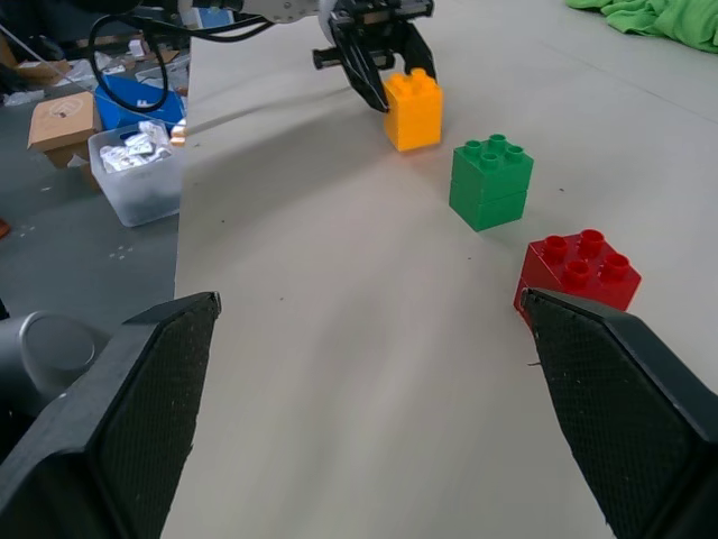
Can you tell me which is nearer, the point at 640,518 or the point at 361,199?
the point at 640,518

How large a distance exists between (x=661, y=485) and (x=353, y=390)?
0.13 metres

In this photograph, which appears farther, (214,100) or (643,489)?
(214,100)

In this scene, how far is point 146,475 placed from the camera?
0.06 metres

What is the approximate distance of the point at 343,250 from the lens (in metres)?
0.25

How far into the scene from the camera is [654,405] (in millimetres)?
62

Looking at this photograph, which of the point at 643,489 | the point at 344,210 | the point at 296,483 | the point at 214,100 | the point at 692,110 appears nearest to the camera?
the point at 643,489

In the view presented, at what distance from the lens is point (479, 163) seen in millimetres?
234

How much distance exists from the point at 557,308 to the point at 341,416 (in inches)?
4.28

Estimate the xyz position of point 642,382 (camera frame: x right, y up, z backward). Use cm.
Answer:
(4.2, -1.7, -6.5)

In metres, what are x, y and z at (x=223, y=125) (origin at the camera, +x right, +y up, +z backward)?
(-0.113, 0.123, -0.382)

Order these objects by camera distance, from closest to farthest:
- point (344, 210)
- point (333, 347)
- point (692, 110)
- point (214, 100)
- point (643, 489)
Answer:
point (643, 489)
point (333, 347)
point (344, 210)
point (692, 110)
point (214, 100)

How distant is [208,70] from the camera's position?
49.5 centimetres

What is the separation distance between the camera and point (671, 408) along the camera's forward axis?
0.06 m

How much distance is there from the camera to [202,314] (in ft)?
0.30

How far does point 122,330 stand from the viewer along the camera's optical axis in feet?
0.24

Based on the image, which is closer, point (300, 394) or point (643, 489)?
point (643, 489)

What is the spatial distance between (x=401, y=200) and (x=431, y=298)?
0.282ft

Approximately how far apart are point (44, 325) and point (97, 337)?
0.171 feet

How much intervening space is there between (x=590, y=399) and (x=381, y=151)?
0.895 ft

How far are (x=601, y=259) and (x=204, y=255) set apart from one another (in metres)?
0.20

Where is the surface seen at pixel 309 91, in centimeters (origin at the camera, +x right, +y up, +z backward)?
(-4.3, 16.8, -42.3)

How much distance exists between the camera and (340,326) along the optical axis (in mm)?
207
